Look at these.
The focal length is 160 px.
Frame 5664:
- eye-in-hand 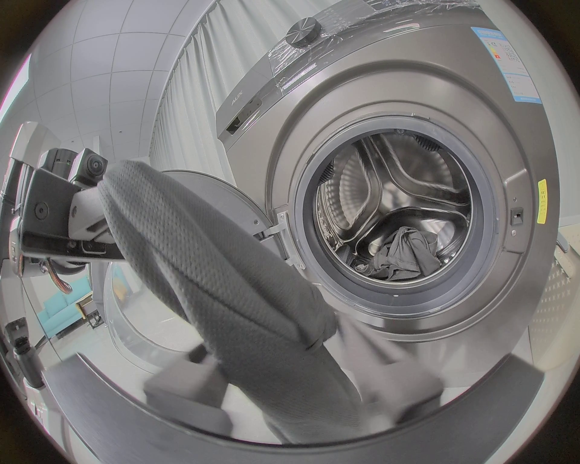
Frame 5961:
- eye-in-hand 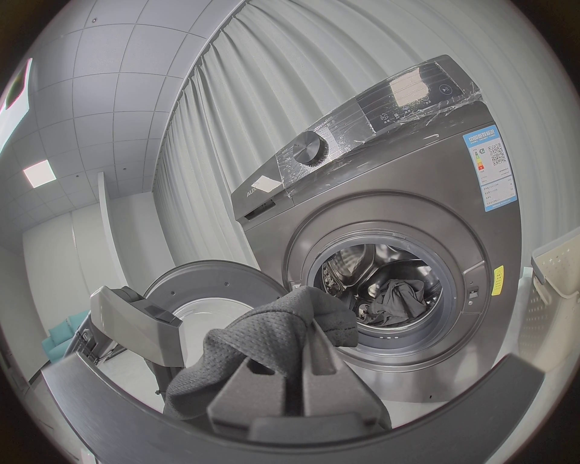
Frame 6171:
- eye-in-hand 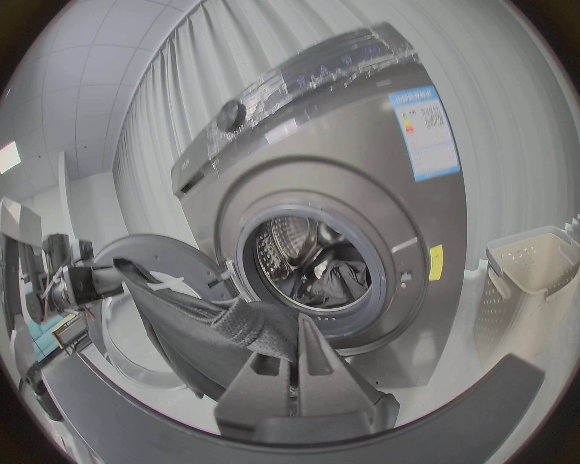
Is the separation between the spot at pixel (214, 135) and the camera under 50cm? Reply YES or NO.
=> YES
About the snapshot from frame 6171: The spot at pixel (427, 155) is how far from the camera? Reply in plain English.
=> Depth: 14.6cm.
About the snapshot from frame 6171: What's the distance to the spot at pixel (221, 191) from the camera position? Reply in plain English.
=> That's 31.1cm.
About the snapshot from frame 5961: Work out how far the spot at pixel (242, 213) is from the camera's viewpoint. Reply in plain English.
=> 43.0cm or so.
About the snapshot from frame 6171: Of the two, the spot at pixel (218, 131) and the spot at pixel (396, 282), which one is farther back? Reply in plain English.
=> The spot at pixel (218, 131), by depth.
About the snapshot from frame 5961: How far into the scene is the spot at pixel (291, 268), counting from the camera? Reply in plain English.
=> The camera is 40.5cm from the spot at pixel (291, 268).
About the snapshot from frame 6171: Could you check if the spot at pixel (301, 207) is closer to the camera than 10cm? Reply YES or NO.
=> NO
